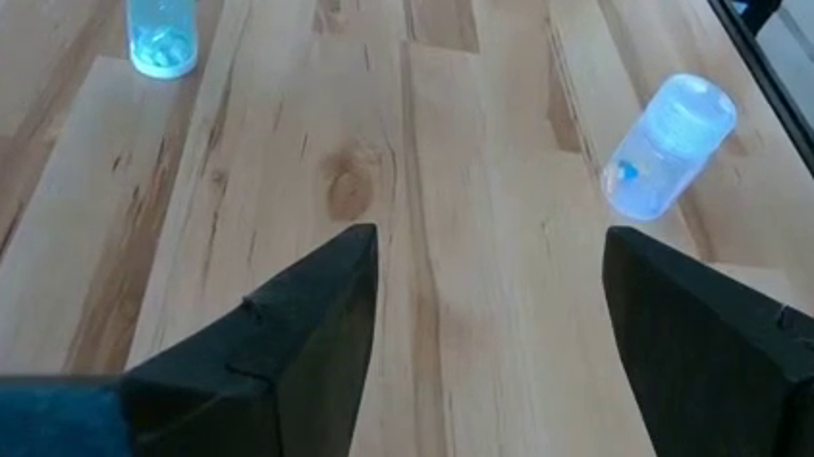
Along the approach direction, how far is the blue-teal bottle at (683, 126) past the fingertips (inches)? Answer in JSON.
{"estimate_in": 5.3}
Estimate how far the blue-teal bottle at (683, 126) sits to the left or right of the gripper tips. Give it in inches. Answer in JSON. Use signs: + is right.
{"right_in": 3.2}
